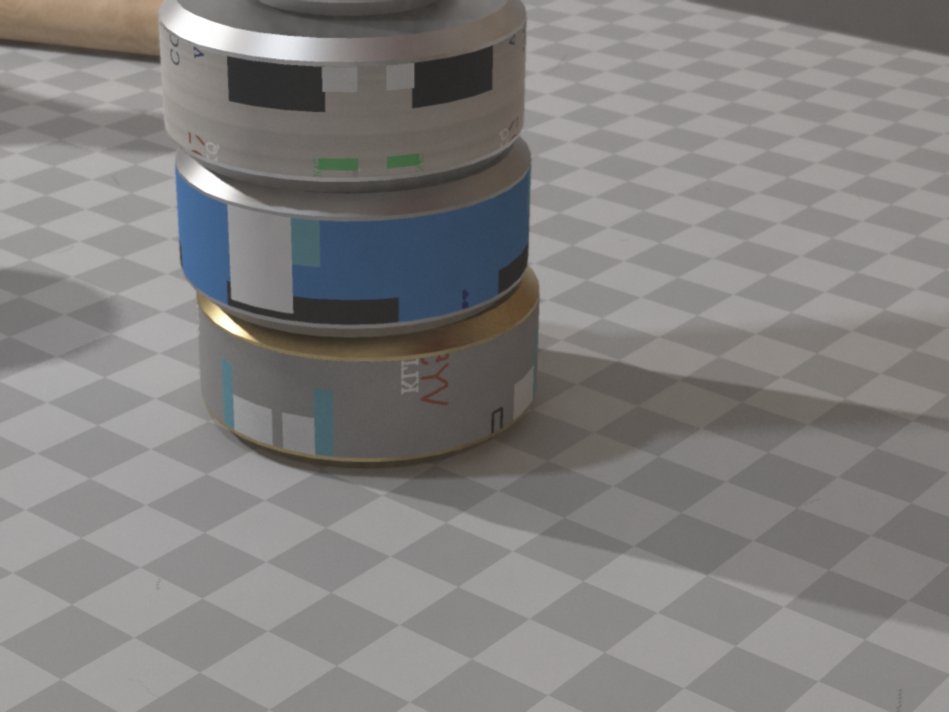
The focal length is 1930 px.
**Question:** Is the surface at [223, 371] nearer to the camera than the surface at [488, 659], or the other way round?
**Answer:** Looking at the surface at [488, 659] and the surface at [223, 371], what sits nearer the lens is the surface at [488, 659].

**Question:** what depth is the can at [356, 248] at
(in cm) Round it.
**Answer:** Measured from the camera, the can at [356, 248] is 43 cm away.

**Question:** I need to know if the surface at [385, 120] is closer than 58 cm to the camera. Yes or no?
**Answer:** Yes

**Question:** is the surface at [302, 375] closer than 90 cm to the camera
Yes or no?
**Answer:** Yes

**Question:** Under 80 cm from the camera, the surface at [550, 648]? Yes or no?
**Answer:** Yes

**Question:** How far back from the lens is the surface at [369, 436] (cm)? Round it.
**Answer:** The surface at [369, 436] has a depth from the camera of 45 cm.

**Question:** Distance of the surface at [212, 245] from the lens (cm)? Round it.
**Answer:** The distance from the camera to the surface at [212, 245] comes out to 44 cm.

